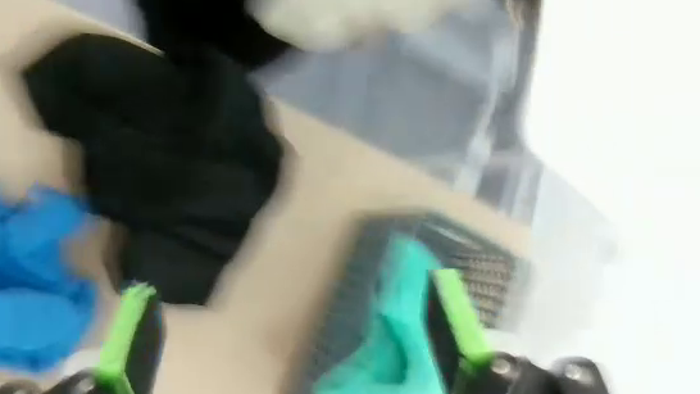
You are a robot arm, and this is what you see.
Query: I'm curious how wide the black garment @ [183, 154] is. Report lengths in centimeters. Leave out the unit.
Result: 19.8
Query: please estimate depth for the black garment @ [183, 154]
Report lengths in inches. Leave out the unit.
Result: 18.0
